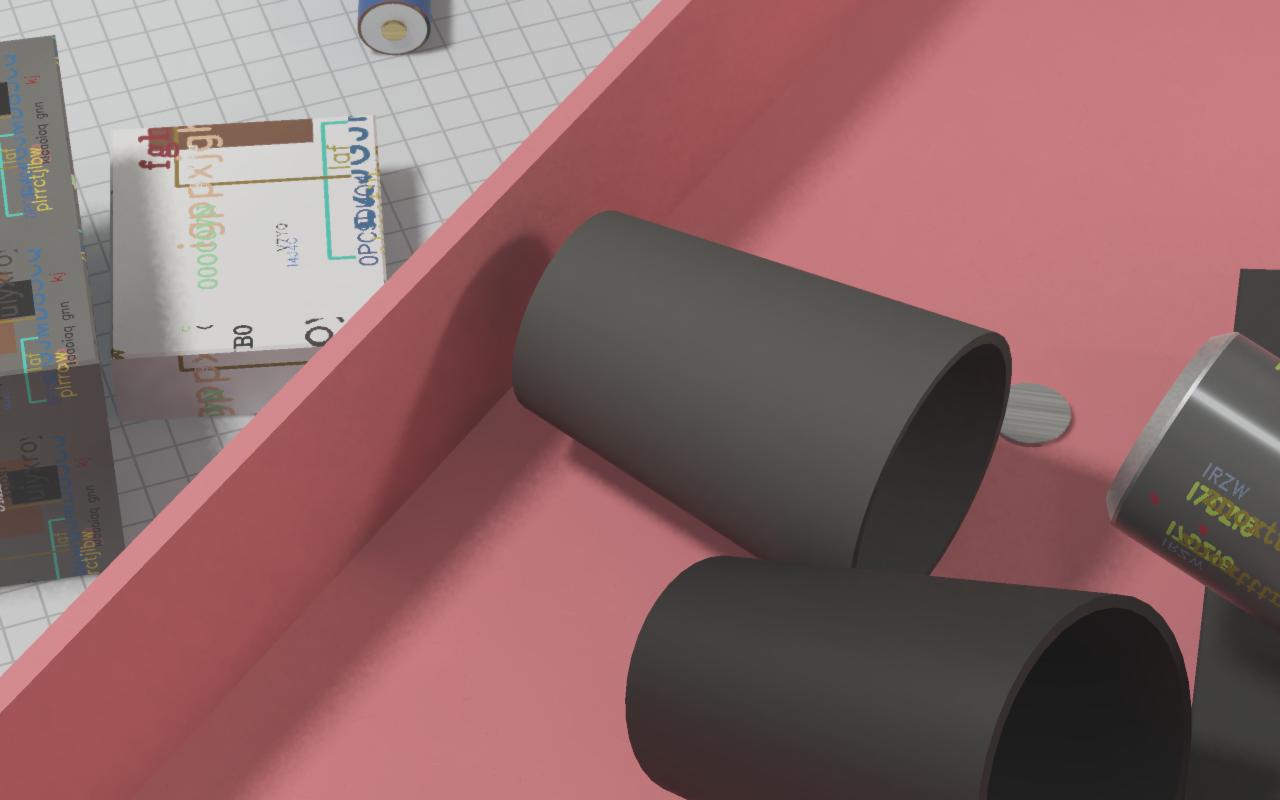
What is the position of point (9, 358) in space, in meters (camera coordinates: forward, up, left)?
(0.949, 0.010, 0.151)

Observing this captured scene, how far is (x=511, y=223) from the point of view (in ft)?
3.293

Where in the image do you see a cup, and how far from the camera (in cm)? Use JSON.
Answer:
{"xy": [765, 394], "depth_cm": 95.1}

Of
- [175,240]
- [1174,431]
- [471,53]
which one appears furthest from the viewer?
[471,53]

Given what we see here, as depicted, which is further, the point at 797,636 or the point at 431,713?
the point at 431,713

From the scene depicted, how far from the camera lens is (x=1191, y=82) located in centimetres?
112.8

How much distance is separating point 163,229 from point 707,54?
154 mm

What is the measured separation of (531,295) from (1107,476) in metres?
0.157

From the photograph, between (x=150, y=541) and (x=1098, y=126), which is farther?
(x=1098, y=126)

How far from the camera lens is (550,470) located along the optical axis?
102.6cm

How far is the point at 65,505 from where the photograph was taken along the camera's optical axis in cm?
98.3

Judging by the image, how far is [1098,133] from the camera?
3.653 feet

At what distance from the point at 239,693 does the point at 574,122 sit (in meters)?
0.169

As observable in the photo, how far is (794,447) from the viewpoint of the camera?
94.6 cm

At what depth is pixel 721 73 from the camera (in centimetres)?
108.0

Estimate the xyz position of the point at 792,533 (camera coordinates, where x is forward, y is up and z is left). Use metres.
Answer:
(0.953, -0.032, -0.037)

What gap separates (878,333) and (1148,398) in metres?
0.120

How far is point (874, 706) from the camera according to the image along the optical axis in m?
0.868
